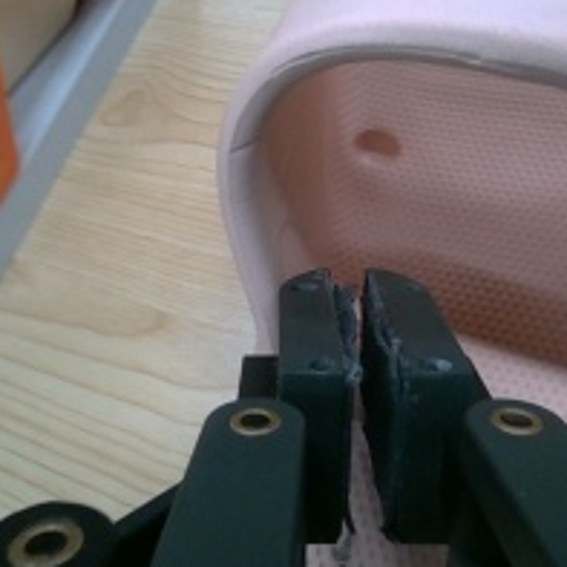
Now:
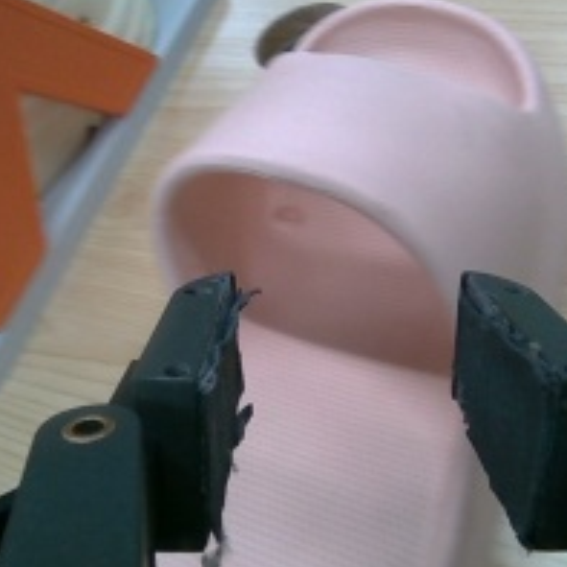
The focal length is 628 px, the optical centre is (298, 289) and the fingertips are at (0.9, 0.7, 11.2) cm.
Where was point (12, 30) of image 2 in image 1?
out of view
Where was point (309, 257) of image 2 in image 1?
[400, 200]
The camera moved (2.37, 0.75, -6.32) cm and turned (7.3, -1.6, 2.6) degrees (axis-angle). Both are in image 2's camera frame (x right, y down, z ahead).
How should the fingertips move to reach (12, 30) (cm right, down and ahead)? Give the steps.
Match in image 1: out of view, so can't triangulate
Depth ~ 21.1 cm
Right of the camera = (x - centre x) * depth / focal length = (12 - 298) * 21.1 / 628 = -9.6 cm
Down from the camera = (y - centre y) * depth / focal length = (30 - 289) * 21.1 / 628 = -8.7 cm
From the fingertips = (right, down, depth) - fingertips = (-9.6, -8.7, 21.1) - (0.9, 0.7, 11.2) = (-10.5, -9.4, 9.9) cm
Between the fingers? no
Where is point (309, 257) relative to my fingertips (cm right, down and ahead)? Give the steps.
Match in image 1: (400, 200)
Lens distortion: small
Corrected for the turn = (400, 200) rotated by (-7.3, 1.6, -2.6) degrees = (415, 275)
Parallax in x = 415 - 309 = 106 px
Pixels from centre = 415 - 298 = 117 px
Depth = (focal length * move right - pixels from centre * move ahead) / parallax = (628 * 2.37 - 117 * (-6.32)) / 106 = (1488.36 - (-739.44)) / 106 = 2227.8 / 106 = 21.0 cm
Right of the camera = (x - centre x) * depth / focal length = (309 - 298) * 21.0 / 628 = 0.4 cm
Down from the camera = (y - centre y) * depth / focal length = (257 - 289) * 21.0 / 628 = -1.1 cm
From the fingertips = (right, down, depth) - fingertips = (0.4, -1.1, 21.0) - (0.9, 0.7, 11.2) = (-0.5, -1.8, 9.8) cm
Between the fingers? no
